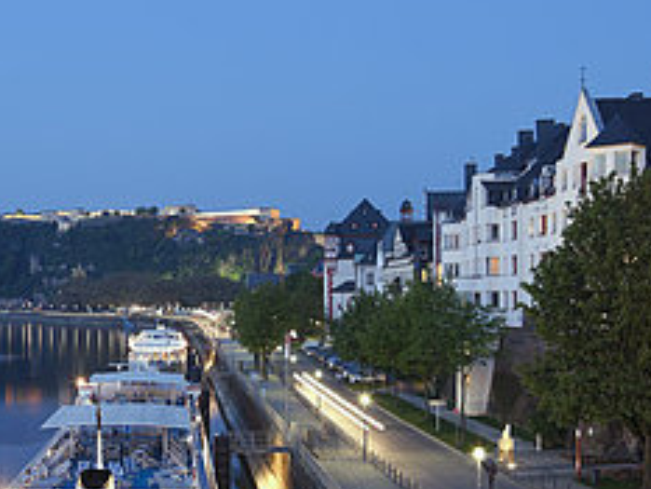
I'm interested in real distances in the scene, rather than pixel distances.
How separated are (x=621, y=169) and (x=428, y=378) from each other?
1854 centimetres

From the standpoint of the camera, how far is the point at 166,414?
4695 cm

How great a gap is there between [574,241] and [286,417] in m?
25.3

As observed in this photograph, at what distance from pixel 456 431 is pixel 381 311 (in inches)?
710

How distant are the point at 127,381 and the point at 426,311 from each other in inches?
698

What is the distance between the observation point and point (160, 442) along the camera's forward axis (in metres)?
49.1

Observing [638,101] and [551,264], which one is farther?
[638,101]

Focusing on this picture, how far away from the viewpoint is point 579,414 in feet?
151

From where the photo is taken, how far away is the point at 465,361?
6613cm

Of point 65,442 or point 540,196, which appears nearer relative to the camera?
point 65,442

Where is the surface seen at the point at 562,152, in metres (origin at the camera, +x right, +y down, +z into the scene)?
(14.72, -5.83, 76.38)

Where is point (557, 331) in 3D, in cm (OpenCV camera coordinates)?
(886, 335, 4728)

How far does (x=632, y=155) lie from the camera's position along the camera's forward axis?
63.9 metres

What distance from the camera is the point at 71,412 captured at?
149 ft

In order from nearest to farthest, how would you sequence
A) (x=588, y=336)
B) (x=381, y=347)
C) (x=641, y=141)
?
(x=588, y=336)
(x=641, y=141)
(x=381, y=347)

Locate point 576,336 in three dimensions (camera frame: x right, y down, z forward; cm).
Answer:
(952, 353, 4690)

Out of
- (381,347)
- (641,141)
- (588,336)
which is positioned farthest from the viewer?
(381,347)

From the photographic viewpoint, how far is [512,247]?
81885mm

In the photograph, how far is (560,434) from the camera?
58121 millimetres

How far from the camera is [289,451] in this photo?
184 feet

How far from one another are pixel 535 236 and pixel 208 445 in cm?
2990

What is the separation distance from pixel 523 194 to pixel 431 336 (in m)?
18.2

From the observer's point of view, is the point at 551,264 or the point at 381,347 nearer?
the point at 551,264
